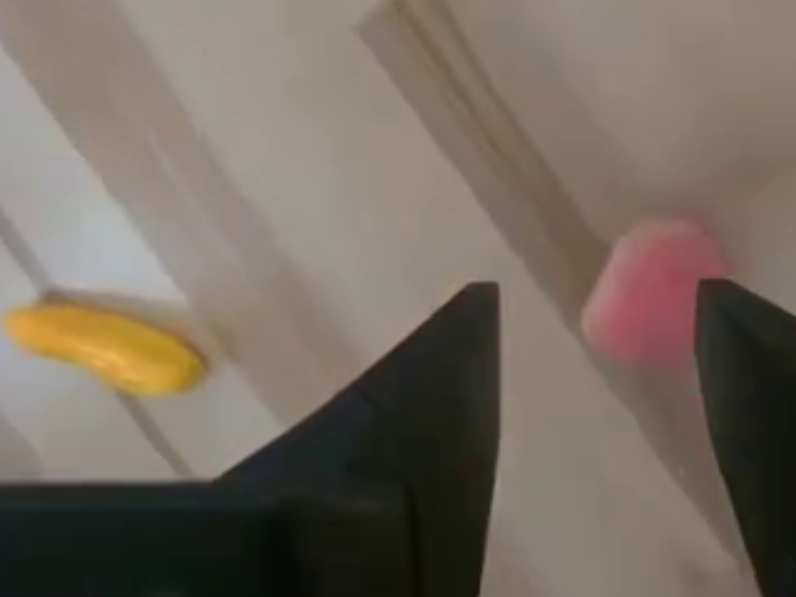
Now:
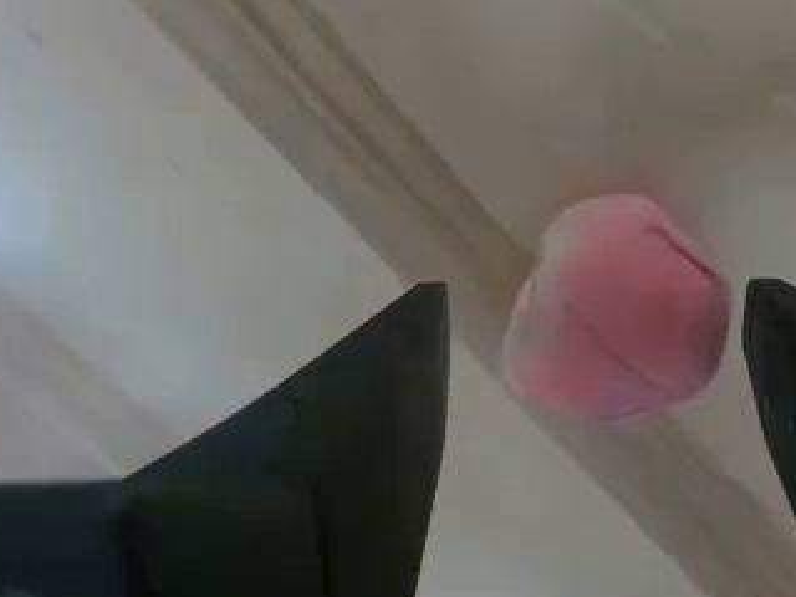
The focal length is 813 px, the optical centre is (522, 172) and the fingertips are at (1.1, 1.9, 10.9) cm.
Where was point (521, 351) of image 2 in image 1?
[593, 321]
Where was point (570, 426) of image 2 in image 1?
[625, 385]
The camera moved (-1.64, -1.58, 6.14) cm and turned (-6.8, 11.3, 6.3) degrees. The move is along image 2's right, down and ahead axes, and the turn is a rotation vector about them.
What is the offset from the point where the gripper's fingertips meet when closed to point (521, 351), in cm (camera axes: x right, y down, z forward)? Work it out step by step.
In image 1: (593, 321)
Lens distortion: small
With the camera's turn undone = (593, 321) rotated by (6.8, -11.3, -6.3) degrees = (443, 223)
Disparity in y = 223 − 351 = -128 px
Pixels from centre = 223 − 172 = 51 px
Depth = (focal length × move down − pixels from centre × move ahead) / disparity = (813 × (-1.58) − 51 × 6.14) / (-128) = (-1284.54 − 313.14) / (-128) = -1597.68 / (-128) = 12.5 cm
Right of the camera = (x − centre x) × depth / focal length = (521 − 522) × 12.5 / 813 = 0.0 cm
Down from the camera = (y − centre y) × depth / focal length = (351 − 172) × 12.5 / 813 = 2.8 cm
From the fingertips = (right, down, depth) − fingertips = (0.0, 2.8, 12.5) − (1.1, 1.9, 10.9) = (-1.1, 0.9, 1.6) cm
If I closed now, would that point be between the fingertips? maybe
